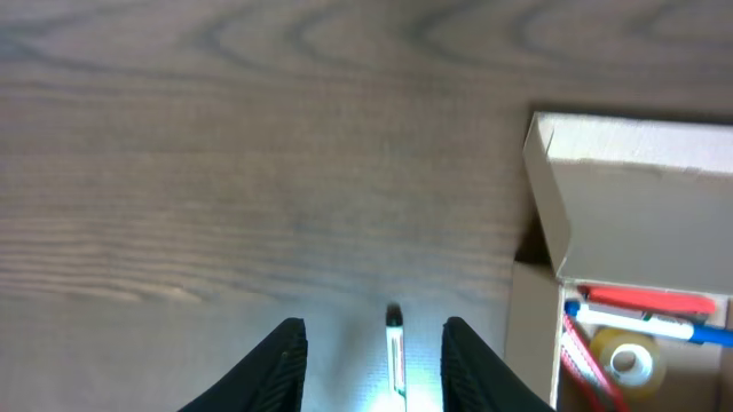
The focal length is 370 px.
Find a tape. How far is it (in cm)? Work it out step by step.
Location: (627, 354)
Opposite edges: (609, 376), (653, 341)
Span in pixels = √((653 − 609)² + (376 − 341)²) = 56 px
True span ≈ 4.7 cm
Distance = focal length × true span ÷ span in pixels = 370 × 4.7 ÷ 56 = 31.1 cm
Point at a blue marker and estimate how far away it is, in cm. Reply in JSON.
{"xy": [593, 314], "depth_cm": 29.9}
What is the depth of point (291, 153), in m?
0.35
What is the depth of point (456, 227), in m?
0.34
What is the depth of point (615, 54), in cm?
32.4
